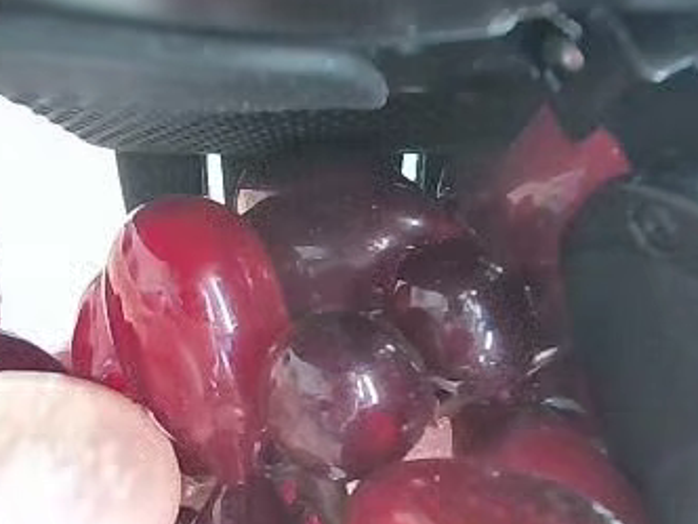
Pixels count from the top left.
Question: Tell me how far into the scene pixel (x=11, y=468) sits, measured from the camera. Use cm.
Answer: about 6.5 cm

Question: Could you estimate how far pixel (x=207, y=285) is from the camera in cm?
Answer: about 7.3 cm

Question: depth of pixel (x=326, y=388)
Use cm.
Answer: about 6.8 cm

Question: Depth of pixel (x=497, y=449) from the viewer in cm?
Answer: about 7.1 cm

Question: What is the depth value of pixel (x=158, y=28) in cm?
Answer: about 5.7 cm

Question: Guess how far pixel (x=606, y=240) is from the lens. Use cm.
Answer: about 6.6 cm

